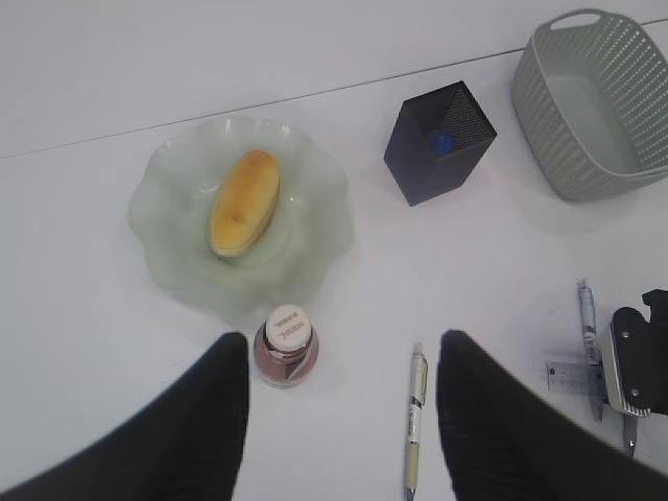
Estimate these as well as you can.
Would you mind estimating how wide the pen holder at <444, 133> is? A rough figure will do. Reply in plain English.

That'd be about 12cm.

